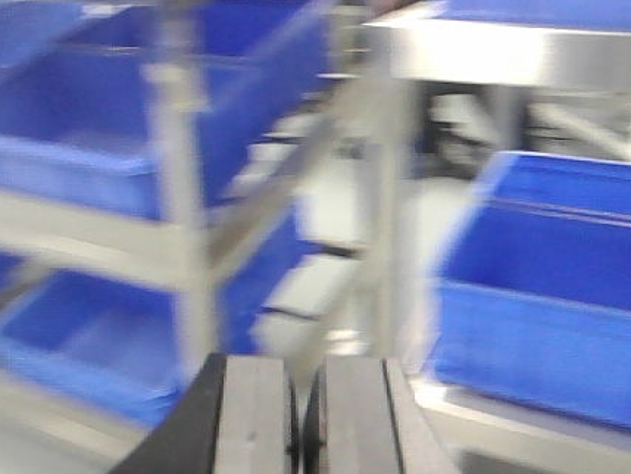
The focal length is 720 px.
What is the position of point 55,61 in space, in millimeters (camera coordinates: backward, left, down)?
(-1384, 501, -339)

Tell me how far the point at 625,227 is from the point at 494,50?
0.455 metres

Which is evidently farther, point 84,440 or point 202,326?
point 84,440

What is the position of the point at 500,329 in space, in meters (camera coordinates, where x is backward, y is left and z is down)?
(-0.979, -0.245, 0.122)

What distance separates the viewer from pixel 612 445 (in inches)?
35.81

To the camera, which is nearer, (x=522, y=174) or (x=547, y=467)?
(x=547, y=467)

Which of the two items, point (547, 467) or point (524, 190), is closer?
point (547, 467)

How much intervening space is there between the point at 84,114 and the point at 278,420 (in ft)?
4.626

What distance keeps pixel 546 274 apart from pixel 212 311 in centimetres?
56.5

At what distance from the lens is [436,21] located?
0.803 m

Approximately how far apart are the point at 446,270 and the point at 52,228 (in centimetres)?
62.1

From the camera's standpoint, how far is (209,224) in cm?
104.6

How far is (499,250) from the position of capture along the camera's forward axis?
4.108 ft

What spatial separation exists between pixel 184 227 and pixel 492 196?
0.522m

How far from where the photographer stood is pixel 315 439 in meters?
0.096

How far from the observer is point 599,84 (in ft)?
2.444

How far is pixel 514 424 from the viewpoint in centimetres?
96.4

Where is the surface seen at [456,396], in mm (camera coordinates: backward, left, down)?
(-1026, -197, 224)

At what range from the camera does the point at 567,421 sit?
971mm

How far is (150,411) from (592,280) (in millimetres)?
751

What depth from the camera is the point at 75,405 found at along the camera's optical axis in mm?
1364
